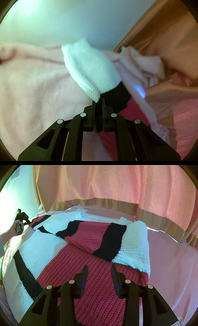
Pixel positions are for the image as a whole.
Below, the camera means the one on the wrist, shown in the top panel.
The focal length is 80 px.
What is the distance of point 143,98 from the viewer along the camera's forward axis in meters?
0.185

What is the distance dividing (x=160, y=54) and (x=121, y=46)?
0.466 feet

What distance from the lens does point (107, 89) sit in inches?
5.51

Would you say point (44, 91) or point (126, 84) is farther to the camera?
point (126, 84)

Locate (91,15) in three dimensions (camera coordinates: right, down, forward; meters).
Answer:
(-0.019, -0.159, 0.136)

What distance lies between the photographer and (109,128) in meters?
0.063

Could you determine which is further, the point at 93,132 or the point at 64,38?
the point at 64,38

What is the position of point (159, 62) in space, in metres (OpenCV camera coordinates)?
(0.160, -0.046, 0.148)

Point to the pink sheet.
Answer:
[31,80]

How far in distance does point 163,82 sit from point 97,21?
0.755 ft

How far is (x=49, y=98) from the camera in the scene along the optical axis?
92 mm

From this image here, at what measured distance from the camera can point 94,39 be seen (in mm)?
208

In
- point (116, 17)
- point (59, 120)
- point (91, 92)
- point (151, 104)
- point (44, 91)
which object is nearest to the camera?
point (59, 120)

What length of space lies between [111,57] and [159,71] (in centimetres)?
14.0

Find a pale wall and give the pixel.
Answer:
(62,18)

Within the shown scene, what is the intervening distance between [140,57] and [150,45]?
0.268 feet

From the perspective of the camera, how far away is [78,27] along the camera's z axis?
0.517 ft

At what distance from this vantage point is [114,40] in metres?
0.232

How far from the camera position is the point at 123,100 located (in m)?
0.148

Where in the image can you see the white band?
(91, 69)

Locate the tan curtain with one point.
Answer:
(173, 37)
